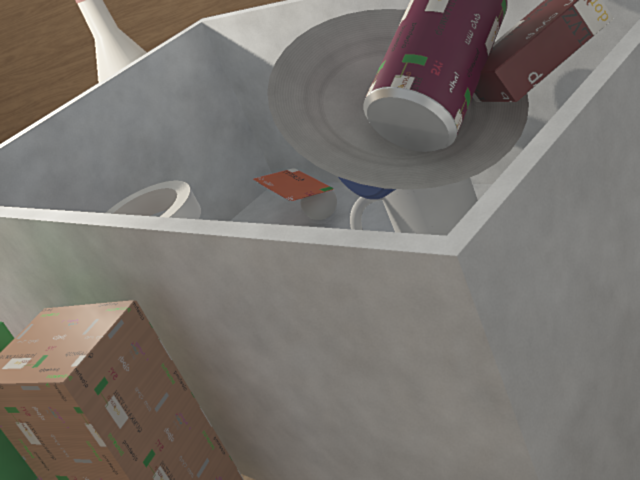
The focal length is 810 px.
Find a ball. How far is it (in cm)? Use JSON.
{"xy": [319, 205], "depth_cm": 86.3}
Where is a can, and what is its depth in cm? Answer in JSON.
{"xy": [432, 71], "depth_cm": 52.1}
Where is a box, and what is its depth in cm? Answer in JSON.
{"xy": [538, 47], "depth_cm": 53.1}
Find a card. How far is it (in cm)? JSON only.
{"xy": [293, 184], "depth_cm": 87.6}
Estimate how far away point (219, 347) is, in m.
0.486
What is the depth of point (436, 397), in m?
0.373
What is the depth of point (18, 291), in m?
0.658
